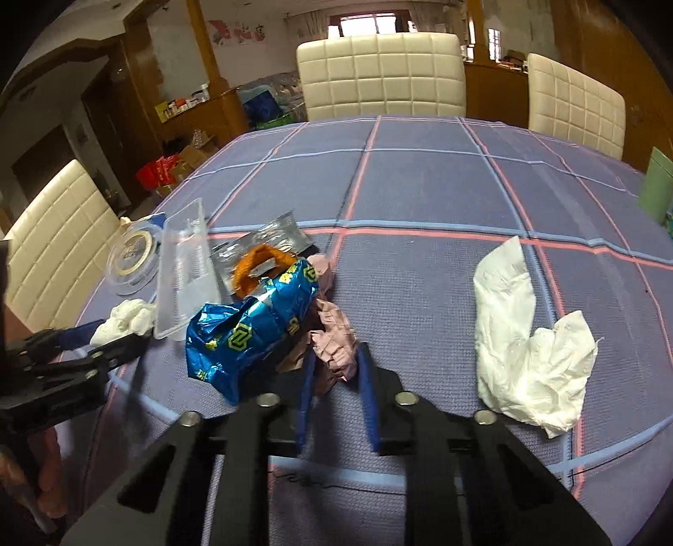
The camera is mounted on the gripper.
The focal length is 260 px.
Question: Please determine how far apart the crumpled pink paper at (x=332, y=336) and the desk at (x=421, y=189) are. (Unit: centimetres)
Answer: approx. 17.8 centimetres

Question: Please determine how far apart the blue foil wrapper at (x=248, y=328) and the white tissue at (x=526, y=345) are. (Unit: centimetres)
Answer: approx. 12.2 centimetres

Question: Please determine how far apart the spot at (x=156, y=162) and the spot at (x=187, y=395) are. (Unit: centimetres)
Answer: approx. 265.5 centimetres

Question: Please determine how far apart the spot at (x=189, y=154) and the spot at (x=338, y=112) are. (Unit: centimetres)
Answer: approx. 192.9 centimetres

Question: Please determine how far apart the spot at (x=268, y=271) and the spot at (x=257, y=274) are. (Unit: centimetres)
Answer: approx. 0.8 centimetres

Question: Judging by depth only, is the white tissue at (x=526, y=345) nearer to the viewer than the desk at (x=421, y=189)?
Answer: yes

